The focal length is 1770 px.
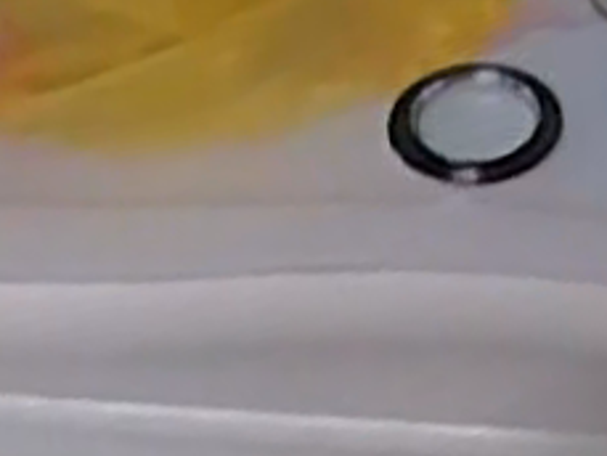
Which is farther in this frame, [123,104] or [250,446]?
[250,446]

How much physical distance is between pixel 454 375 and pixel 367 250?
3.08 inches

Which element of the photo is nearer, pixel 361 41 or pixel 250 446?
pixel 361 41

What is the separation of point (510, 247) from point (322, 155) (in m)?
0.083

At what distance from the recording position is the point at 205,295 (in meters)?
0.635

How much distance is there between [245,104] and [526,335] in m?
0.133

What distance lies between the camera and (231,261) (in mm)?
629

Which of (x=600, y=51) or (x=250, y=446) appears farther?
(x=250, y=446)

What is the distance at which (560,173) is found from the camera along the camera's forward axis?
0.629 metres

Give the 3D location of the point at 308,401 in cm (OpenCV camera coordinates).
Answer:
(0.3, 7.0, 72.0)

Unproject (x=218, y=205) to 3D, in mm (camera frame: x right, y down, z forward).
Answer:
(-30, -8, 643)

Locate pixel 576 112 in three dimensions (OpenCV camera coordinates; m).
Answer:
(0.101, -0.042, 0.647)

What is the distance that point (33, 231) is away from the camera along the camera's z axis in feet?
2.126

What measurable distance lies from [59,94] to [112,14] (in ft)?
0.110

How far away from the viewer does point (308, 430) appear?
0.735 m

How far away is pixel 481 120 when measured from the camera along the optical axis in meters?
0.656

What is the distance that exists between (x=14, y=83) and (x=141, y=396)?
0.171 meters

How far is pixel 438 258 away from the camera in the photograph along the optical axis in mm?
617

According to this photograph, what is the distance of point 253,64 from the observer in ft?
2.137

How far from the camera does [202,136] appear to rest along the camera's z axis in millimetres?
650
